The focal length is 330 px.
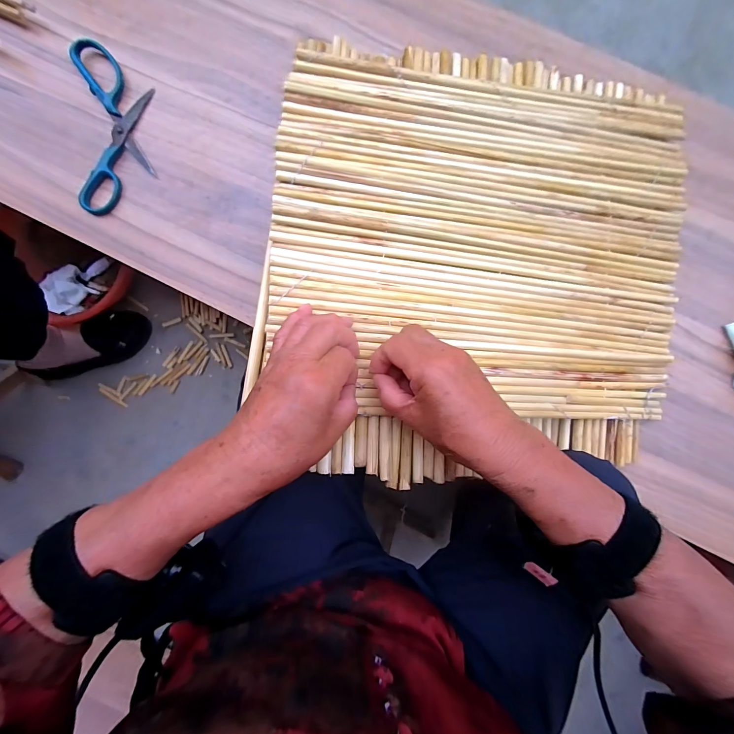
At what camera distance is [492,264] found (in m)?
0.334

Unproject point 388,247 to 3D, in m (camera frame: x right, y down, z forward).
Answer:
(0.021, -0.112, 0.305)

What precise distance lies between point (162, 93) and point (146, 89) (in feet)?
0.065

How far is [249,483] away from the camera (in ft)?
0.645

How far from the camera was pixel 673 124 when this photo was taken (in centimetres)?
37.3

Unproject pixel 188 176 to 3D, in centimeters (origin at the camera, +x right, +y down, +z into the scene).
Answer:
(-22.2, -23.8, 40.6)

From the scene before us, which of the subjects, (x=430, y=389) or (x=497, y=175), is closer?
(x=430, y=389)

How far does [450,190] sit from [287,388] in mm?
267

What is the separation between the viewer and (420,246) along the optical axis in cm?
31.6

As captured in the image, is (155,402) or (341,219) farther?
(155,402)

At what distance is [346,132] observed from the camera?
311 mm

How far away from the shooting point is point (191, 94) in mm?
407

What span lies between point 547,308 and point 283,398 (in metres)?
0.291

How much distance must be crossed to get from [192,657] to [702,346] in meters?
0.597

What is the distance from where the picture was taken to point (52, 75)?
40.2 centimetres

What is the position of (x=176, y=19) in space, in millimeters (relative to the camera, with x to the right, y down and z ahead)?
(-237, -432, 405)

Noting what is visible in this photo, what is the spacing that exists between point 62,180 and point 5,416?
556 millimetres

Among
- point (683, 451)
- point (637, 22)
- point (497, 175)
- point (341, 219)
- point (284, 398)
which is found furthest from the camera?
point (637, 22)

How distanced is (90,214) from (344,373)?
0.424 m

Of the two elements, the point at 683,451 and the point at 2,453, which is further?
the point at 2,453

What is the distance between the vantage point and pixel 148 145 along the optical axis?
1.339 ft

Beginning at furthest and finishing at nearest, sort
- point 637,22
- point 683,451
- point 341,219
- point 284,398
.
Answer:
point 637,22
point 683,451
point 341,219
point 284,398

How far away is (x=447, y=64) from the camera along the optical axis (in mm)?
351
